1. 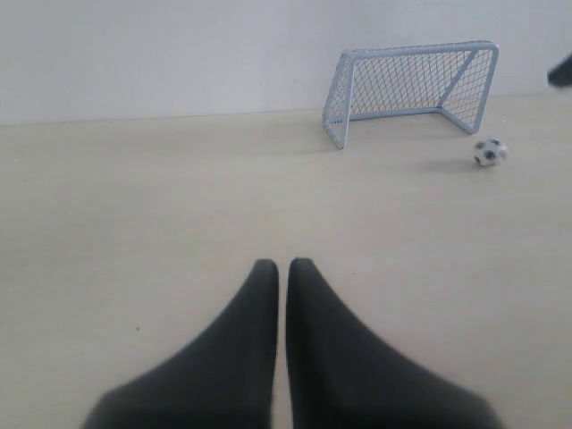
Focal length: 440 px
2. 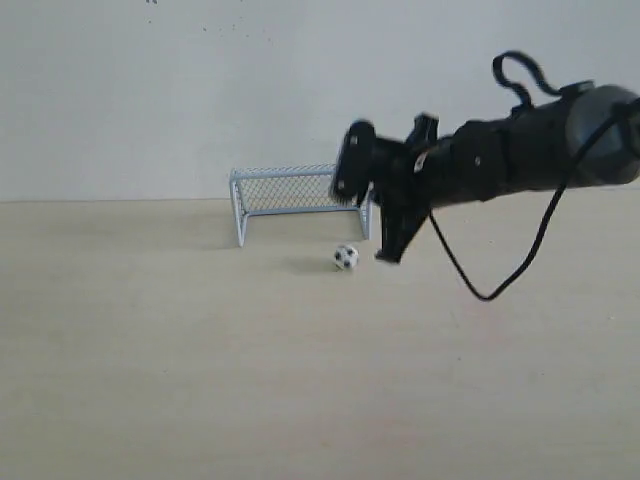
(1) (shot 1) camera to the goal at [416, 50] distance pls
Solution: 0.573m
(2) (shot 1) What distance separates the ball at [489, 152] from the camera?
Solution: 0.524m
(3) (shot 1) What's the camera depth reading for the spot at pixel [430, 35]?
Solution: 0.700m
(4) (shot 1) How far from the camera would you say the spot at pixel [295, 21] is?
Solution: 0.643m
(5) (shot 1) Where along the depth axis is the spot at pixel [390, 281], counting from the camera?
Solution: 0.382m
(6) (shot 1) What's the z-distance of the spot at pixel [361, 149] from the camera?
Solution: 0.594m
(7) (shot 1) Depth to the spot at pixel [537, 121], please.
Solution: 0.666m
